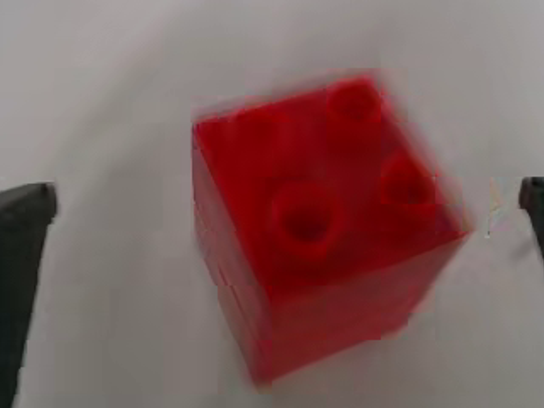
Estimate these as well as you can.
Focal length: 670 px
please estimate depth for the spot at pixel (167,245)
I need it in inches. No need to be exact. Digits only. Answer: 5
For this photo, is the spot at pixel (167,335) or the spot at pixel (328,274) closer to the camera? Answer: spot at pixel (328,274)
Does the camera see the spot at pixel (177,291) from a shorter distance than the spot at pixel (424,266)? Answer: No
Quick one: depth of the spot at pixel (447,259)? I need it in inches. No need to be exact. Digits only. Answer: 4
